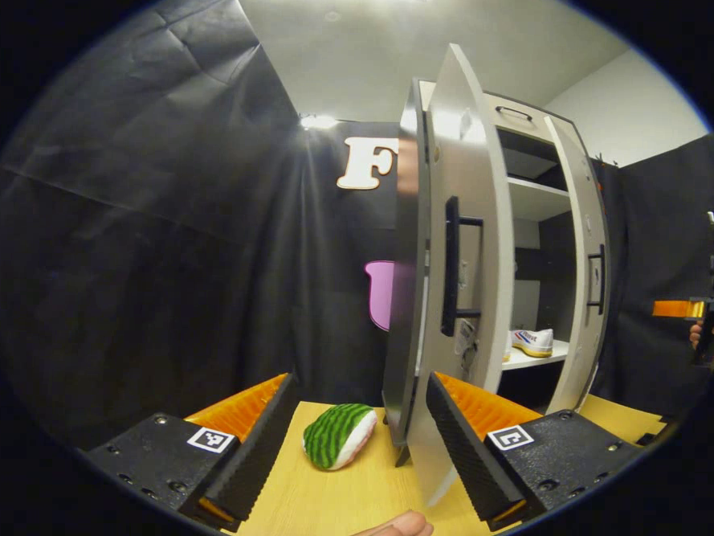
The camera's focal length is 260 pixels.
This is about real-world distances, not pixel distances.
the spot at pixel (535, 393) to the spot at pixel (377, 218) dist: 0.888 meters
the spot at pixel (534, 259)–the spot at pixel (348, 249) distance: 0.671 meters
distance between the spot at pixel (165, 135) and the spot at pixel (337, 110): 0.970 meters
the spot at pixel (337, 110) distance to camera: 1.018 meters
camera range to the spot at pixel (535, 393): 0.509 meters
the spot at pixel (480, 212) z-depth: 0.220 meters
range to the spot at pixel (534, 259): 0.676 meters
